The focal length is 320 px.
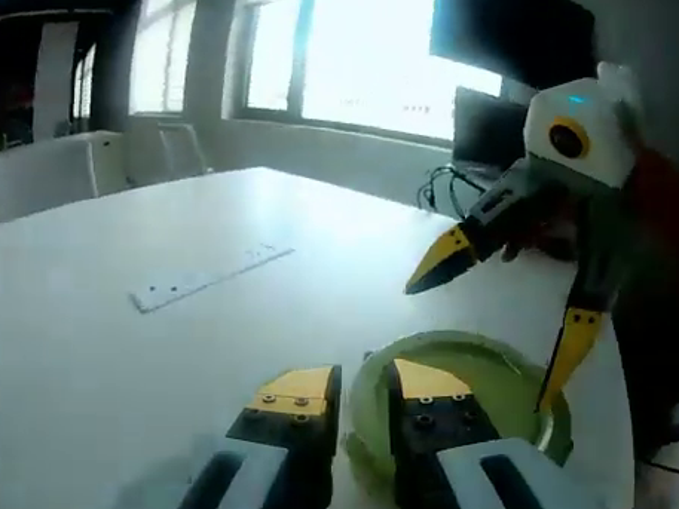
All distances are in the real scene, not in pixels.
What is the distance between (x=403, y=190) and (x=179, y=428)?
1.348 m

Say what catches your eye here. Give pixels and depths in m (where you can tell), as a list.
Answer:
- green container [477, 388]
- white power strip [210, 276]: 0.442 m

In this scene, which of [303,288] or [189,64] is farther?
[189,64]

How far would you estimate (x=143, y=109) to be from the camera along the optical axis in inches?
112.14

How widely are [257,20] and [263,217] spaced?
1.805 metres

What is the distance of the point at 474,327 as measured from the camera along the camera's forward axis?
1.276ft

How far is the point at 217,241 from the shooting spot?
0.554 m

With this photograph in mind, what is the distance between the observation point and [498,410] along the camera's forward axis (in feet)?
0.597

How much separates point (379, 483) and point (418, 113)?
142.4cm

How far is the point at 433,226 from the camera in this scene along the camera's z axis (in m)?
0.750

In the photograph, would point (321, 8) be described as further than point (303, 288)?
Yes

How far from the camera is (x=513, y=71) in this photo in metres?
0.677

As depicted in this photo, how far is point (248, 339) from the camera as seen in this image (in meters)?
0.338

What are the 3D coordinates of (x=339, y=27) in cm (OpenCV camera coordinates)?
(-2.7, -119.2, 134.8)

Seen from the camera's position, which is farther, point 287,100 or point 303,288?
point 287,100

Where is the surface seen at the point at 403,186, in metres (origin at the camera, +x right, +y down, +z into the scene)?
(0.293, -0.314, 1.405)

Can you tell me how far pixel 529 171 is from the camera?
18.7 centimetres

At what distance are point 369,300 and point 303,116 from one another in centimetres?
151.5
